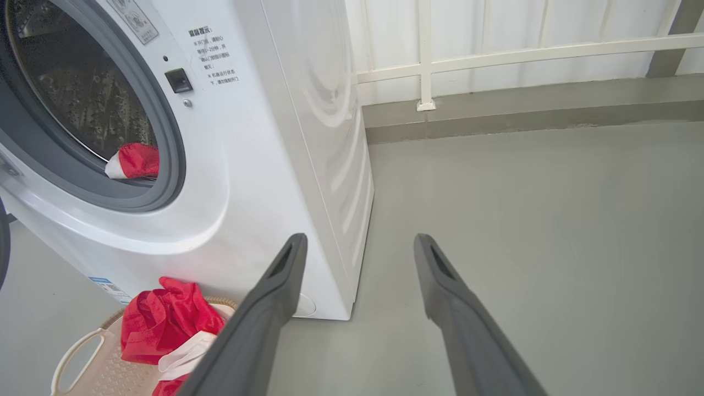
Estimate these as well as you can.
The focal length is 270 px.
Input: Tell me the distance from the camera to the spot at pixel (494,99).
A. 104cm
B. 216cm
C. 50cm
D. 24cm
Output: A. 104cm
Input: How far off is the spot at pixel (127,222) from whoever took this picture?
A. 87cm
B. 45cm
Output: B. 45cm
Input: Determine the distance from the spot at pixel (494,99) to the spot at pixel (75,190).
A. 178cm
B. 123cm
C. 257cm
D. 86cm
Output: B. 123cm
